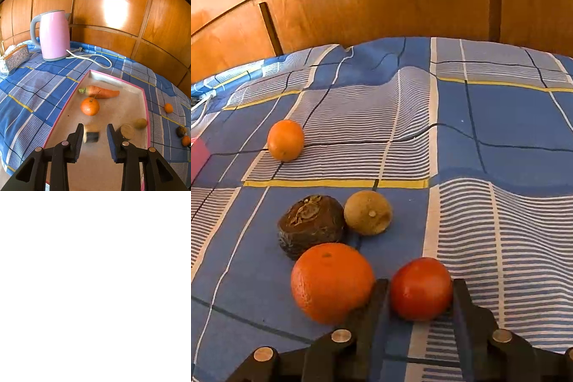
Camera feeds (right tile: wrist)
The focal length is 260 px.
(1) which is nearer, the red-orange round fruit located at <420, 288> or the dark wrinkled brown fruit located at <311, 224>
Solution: The red-orange round fruit.
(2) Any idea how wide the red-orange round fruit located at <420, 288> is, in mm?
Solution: 27 mm.
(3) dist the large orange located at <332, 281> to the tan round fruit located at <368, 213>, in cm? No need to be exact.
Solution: 5 cm.
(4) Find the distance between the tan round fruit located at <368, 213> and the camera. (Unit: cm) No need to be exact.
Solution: 14 cm.
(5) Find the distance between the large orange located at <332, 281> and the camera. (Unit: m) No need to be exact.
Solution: 0.10 m.
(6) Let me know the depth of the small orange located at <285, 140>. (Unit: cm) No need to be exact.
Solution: 18 cm.
